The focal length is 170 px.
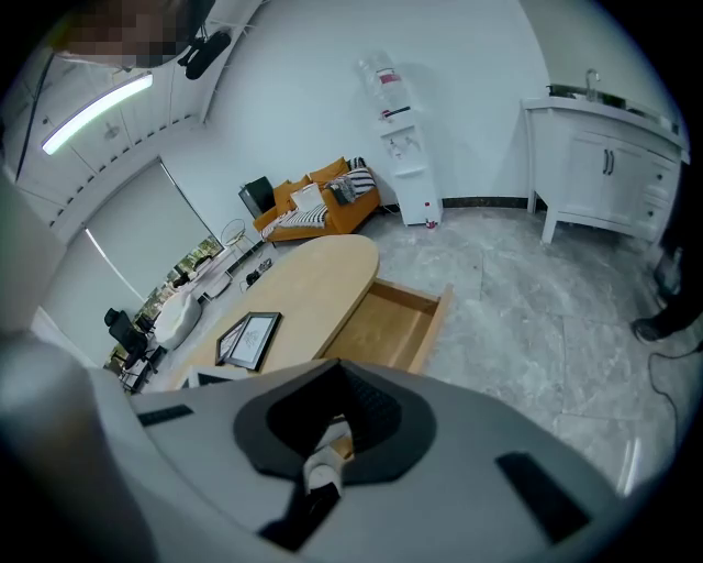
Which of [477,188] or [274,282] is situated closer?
[274,282]

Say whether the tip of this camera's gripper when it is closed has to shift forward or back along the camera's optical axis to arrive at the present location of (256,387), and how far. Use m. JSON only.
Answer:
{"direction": "back", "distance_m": 0.039}

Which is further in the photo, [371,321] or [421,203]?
[421,203]

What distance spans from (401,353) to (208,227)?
133.61 inches

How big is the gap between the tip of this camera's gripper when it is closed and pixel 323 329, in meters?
0.217

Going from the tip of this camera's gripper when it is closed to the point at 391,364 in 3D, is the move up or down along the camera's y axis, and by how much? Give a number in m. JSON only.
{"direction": "down", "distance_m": 0.118}

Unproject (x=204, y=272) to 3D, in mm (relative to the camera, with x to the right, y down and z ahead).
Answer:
(-2115, -166, 2123)

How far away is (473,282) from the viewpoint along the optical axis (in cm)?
70.3

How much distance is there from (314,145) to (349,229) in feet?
3.563

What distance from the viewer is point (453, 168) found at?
1.013 metres

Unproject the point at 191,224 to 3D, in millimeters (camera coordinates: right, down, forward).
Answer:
(-2665, -1025, 2245)

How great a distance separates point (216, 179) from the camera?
2195 mm

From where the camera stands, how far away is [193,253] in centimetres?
237.4

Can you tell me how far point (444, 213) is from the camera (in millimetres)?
1230

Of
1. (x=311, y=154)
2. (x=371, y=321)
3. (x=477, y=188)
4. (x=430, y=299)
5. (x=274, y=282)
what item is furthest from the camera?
(x=311, y=154)

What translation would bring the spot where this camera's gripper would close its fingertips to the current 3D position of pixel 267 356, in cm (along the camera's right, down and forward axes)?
(-15.5, 10.5, 21.7)

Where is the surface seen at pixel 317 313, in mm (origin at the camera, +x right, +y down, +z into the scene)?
(-54, 67, 355)

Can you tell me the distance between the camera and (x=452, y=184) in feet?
3.627

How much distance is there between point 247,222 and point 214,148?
1515 millimetres

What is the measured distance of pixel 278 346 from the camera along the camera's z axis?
331 millimetres

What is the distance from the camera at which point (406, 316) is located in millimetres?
388

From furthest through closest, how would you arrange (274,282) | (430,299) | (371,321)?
(274,282) → (371,321) → (430,299)

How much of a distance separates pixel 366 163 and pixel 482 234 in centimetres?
118.0

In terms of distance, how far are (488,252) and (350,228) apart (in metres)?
0.996

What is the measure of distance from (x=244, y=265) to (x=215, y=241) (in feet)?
2.773

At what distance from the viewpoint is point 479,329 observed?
551 mm

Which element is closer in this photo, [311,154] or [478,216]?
[478,216]
